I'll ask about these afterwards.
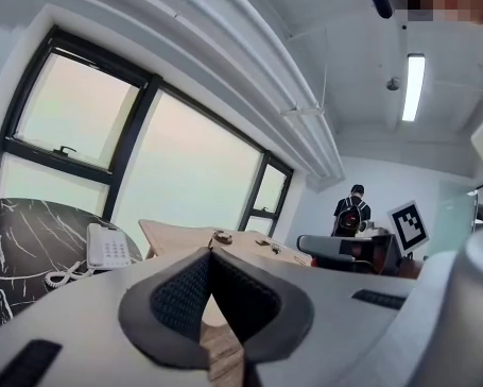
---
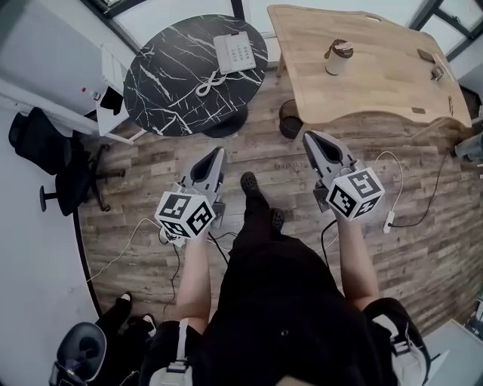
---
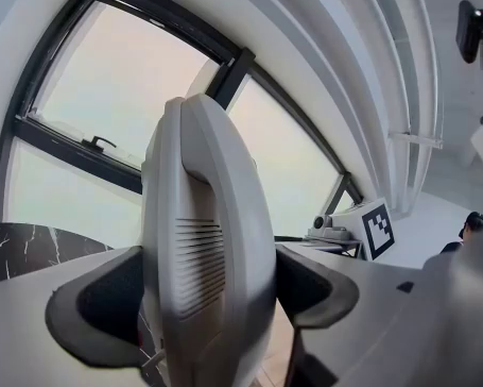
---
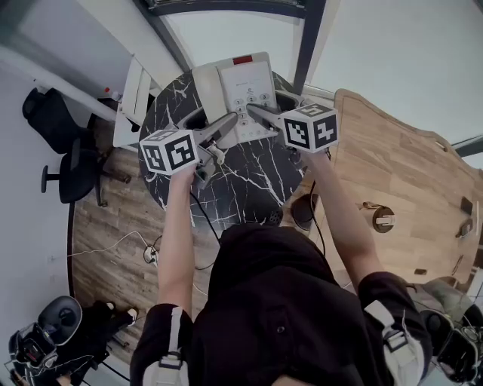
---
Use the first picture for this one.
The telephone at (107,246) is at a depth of 0.47 m.
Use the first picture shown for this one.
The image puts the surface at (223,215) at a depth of 1.96 m.
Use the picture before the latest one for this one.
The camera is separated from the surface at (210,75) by 0.68 m.
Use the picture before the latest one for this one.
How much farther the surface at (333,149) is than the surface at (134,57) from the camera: 0.93 m.
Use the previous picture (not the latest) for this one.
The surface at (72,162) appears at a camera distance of 0.47 m.
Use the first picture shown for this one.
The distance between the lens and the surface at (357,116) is 2.73 m.
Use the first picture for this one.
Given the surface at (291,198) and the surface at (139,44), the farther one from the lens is the surface at (291,198).
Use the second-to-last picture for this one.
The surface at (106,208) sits 0.66 m from the camera.
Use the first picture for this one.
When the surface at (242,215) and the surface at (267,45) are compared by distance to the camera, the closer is the surface at (267,45).
